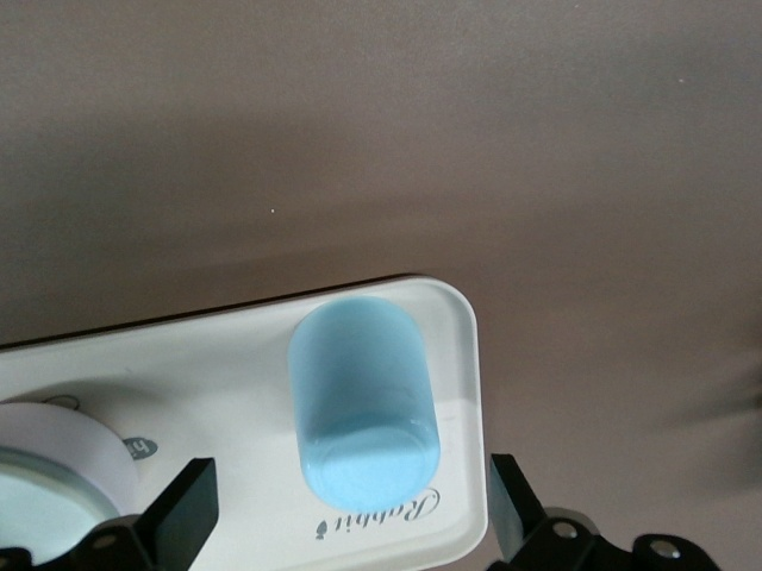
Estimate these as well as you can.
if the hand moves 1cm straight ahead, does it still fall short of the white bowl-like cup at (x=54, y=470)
Yes.
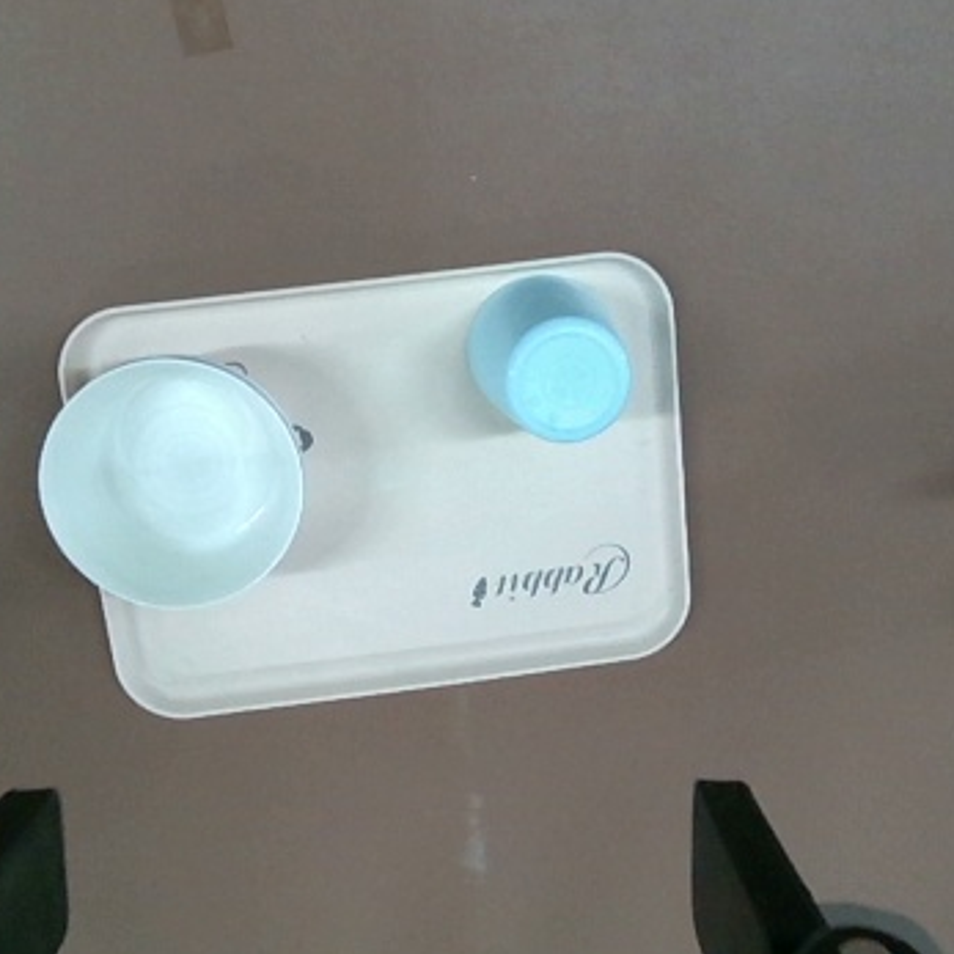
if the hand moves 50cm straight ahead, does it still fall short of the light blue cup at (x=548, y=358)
No.
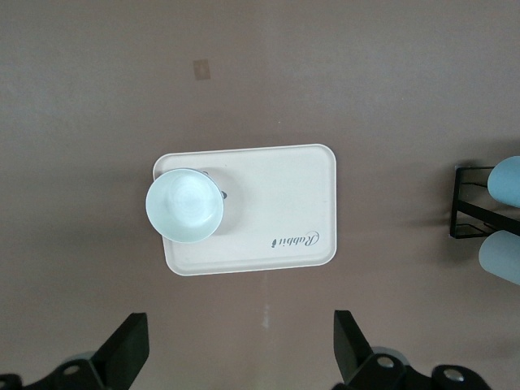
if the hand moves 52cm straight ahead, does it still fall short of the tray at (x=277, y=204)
No.
